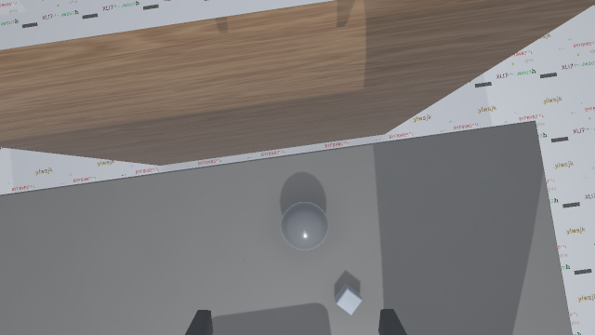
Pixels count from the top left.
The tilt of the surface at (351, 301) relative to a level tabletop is 1°.
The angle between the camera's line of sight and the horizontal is 87°.
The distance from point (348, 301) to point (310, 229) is 10 centimetres.
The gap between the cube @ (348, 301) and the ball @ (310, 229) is 6 centimetres.
